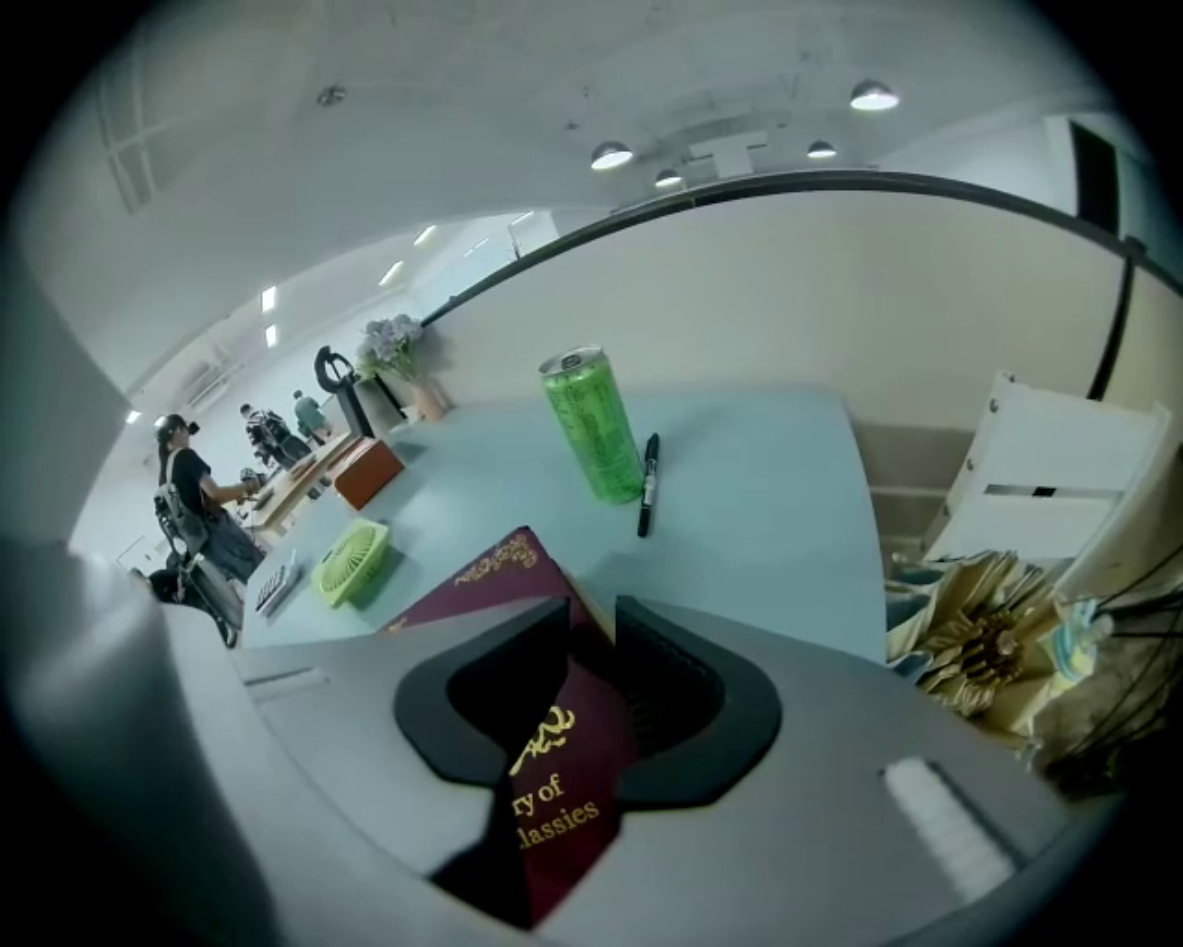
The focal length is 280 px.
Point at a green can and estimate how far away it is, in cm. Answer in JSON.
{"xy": [592, 428], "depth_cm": 22.4}
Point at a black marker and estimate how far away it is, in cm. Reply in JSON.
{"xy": [647, 487], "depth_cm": 27.3}
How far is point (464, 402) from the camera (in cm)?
72.8
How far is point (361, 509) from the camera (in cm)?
47.8
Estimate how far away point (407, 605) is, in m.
0.256
